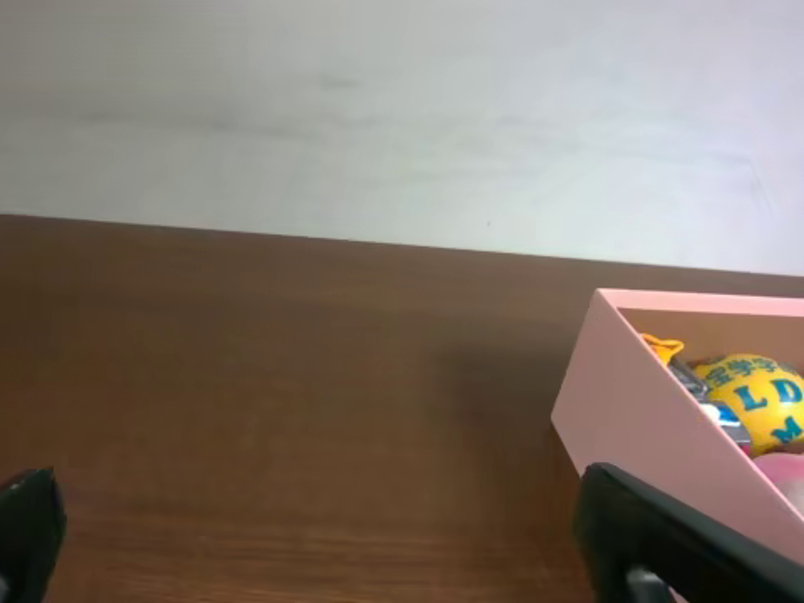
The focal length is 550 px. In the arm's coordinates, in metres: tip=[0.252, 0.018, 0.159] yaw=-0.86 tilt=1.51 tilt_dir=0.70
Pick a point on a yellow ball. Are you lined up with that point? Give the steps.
Yellow ball: at (762, 391)
Spot straight below the gripper: below the picture
Offset right in the picture ≈ 0.260 m
Offset up in the picture ≈ 0.178 m
Picture right, in the arm's axes = (cos(yaw), sin(yaw)) = (cos(-0.86), sin(-0.86)) = (0.652, -0.758)
Picture up, in the arm's axes = (-sin(yaw), cos(yaw)) = (0.758, 0.652)
Move = offset right × picture right + offset up × picture up = 0.260 × (0.652, -0.758) + 0.178 × (0.758, 0.652) = (0.304, -0.081) m
Target = tip + move = (0.252, 0.018) + (0.304, -0.081) = (0.556, -0.063) m
Length of the move = √(0.304² + (-0.081)²) = 0.315 m
Lined up (within 0.02 m)? 0.315 ≥ 0.02, so no
